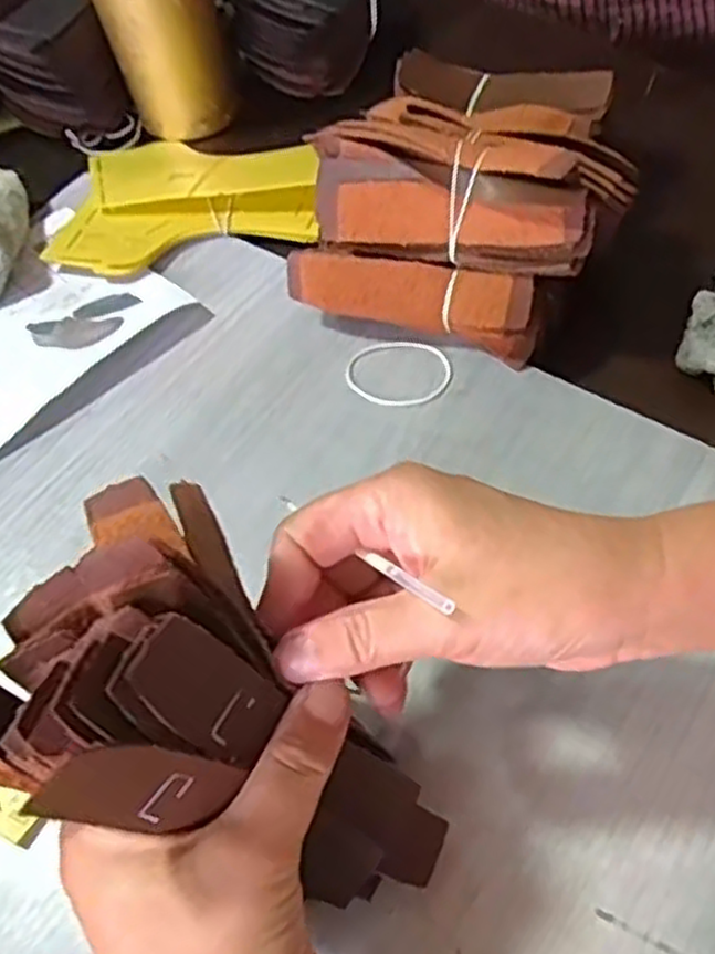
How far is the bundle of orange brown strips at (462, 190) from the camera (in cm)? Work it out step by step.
Endpoints: (316, 193), (636, 193)
Physical span ~ 17.6 cm
Span in pixels = 636 - 316 = 320 px
Focal length ~ 840 px
Depth = focal length * physical span / span in pixels = 840 * 17.6 / 320 = 46.2 cm
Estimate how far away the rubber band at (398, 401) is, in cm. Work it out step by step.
Endpoints: (344, 374), (453, 374)
Physical span ~ 5.8 cm
Span in pixels = 453 - 344 = 109 px
Depth = focal length * physical span / span in pixels = 840 * 5.8 / 109 = 44.7 cm
